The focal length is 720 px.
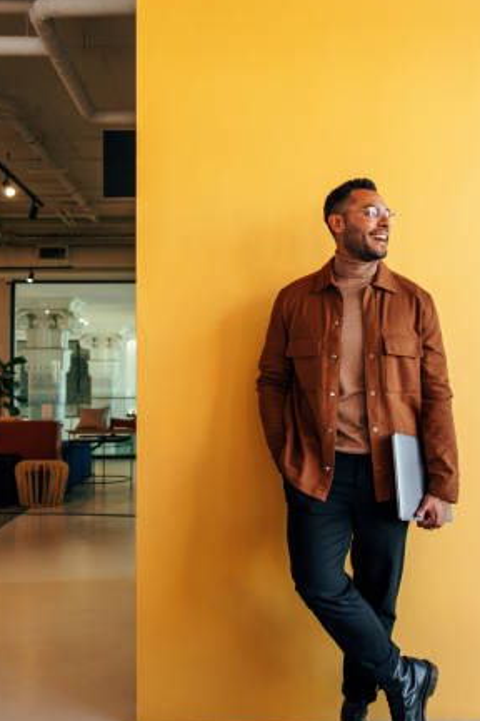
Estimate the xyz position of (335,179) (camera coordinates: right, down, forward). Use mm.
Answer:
(352, -665, 2610)

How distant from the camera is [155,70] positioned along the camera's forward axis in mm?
2585

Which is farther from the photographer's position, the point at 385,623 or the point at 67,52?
the point at 67,52

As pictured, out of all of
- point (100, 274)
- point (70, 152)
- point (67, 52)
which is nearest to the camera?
point (67, 52)

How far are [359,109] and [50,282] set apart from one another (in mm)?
10958

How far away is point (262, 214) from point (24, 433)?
6.02 metres

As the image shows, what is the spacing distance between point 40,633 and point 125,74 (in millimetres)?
4762

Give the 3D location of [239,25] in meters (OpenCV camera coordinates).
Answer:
(0.00, -1.23, 2.60)

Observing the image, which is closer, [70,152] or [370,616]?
[370,616]

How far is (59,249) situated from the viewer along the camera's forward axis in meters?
12.5

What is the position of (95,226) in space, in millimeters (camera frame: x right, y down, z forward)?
(-2394, -2233, 11879)

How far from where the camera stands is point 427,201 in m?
2.61

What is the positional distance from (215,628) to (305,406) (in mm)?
904

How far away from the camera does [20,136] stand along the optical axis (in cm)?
785

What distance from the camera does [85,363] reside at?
1290cm

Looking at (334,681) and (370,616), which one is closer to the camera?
(370,616)

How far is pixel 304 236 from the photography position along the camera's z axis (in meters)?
2.62

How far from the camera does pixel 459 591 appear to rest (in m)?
2.58

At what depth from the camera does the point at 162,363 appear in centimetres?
260

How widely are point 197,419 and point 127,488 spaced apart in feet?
21.7

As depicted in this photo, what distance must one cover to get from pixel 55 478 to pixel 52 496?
19cm

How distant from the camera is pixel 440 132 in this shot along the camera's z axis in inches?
103

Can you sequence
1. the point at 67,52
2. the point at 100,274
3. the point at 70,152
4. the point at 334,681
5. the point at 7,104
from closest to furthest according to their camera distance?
the point at 334,681 < the point at 67,52 < the point at 7,104 < the point at 70,152 < the point at 100,274
